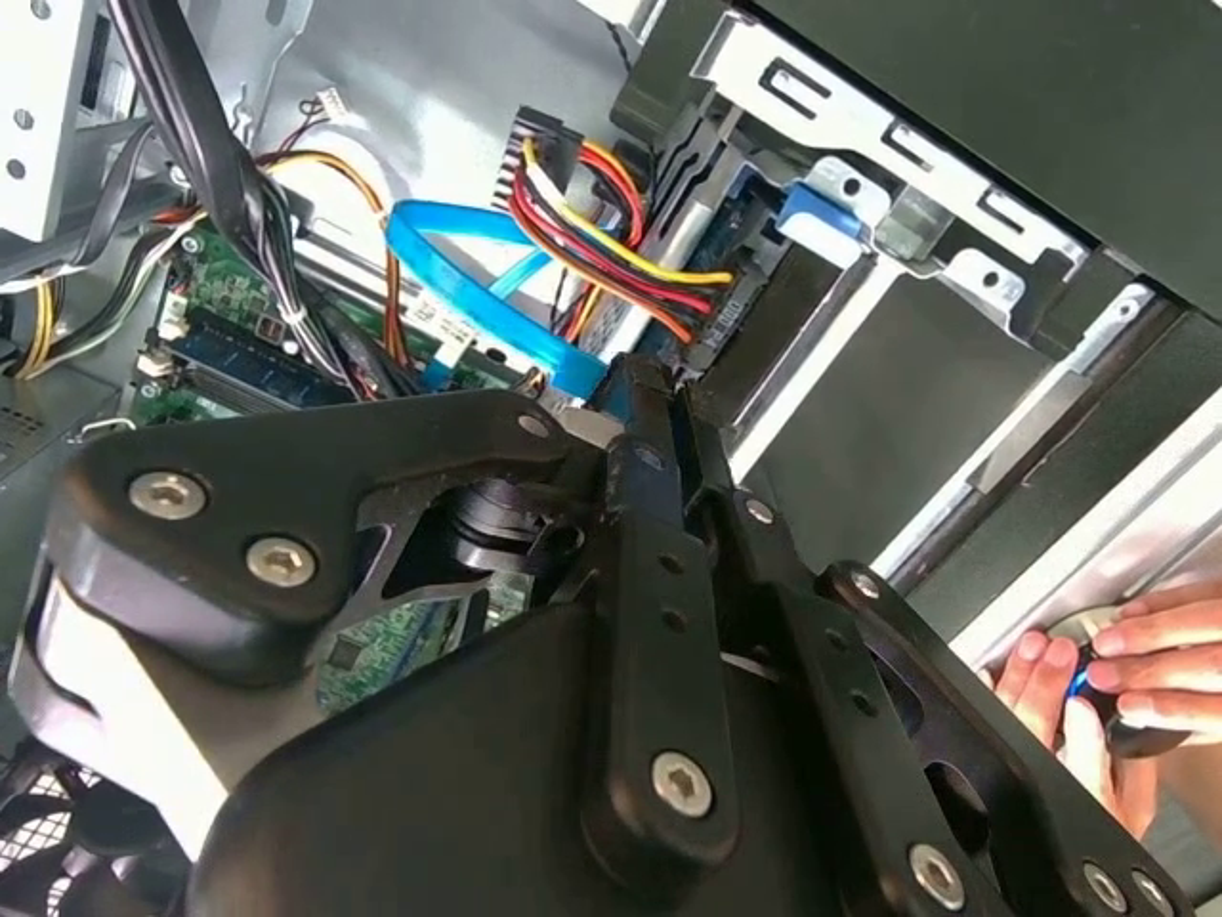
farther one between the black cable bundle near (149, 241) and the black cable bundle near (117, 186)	black cable bundle near (149, 241)
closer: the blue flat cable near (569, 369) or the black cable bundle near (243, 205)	blue flat cable
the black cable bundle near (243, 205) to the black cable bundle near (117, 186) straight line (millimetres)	40
